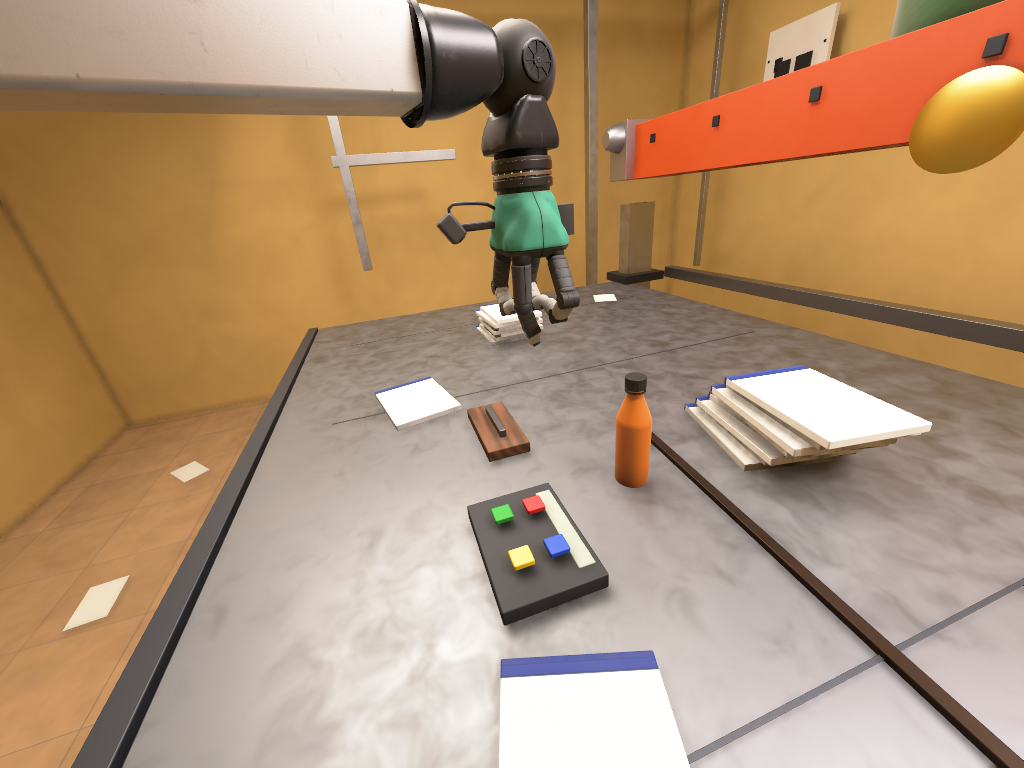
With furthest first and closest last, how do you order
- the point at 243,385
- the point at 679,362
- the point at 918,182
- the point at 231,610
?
the point at 243,385 → the point at 918,182 → the point at 679,362 → the point at 231,610

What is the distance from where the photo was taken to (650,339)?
1.214m

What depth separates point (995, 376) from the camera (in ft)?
5.630

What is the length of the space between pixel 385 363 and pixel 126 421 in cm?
261.8

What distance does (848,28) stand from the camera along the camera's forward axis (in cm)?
195.1

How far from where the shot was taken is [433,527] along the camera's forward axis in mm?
579

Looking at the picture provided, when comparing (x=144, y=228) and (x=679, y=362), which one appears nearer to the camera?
(x=679, y=362)

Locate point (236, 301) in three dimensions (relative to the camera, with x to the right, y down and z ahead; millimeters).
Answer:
(-1801, -539, 2585)

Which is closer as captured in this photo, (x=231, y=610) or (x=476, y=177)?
(x=231, y=610)

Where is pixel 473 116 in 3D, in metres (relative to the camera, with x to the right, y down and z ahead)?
(-0.254, -1.766, 2.610)

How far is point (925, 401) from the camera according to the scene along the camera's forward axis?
76.7cm

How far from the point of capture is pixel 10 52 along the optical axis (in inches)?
7.72

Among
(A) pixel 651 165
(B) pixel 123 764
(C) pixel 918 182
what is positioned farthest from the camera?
(C) pixel 918 182

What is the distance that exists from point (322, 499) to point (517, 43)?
0.661m

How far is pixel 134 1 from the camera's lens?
212mm

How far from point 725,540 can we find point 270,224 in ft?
9.608

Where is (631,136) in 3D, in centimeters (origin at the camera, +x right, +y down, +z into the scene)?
(49.7, -102.9, 164.3)

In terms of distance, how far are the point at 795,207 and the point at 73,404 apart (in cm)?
436.7

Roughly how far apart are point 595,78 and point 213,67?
2651mm

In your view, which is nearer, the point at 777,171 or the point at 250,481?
the point at 250,481

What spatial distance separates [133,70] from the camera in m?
0.219

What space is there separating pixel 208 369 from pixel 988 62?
3553 mm

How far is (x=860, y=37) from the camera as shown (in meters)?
1.914
